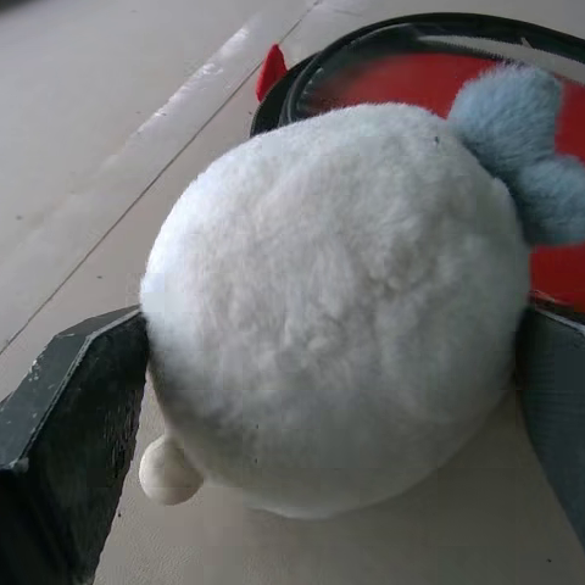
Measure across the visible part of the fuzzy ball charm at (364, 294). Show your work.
Actual size ≈ 6.7 cm
Edges: (319, 116), (413, 484)
Size in the image = √((413 − 319)² + (484 − 116)²) = 380 px
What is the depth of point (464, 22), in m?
0.216
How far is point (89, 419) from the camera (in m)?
0.068
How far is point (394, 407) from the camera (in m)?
0.074
